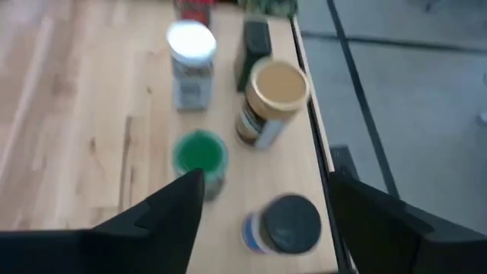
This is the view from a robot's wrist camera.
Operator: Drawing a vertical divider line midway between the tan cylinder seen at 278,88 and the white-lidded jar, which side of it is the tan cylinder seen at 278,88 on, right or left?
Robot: right
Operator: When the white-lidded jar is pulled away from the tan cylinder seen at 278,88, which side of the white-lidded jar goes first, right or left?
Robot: left
